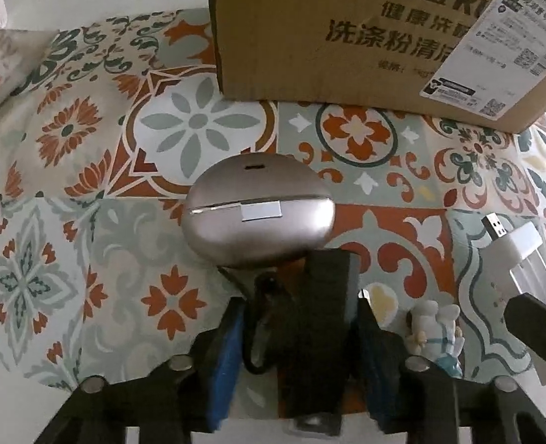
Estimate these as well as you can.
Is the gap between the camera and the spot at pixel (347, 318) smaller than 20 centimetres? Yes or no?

Yes

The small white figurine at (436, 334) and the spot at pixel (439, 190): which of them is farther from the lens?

Probably the spot at pixel (439, 190).

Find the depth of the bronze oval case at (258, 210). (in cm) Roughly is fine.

Approximately 12 centimetres.

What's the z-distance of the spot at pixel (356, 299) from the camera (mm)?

Close to 106 millimetres.

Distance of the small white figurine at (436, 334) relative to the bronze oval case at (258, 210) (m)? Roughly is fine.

Approximately 0.09 metres.

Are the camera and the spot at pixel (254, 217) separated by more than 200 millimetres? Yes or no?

No

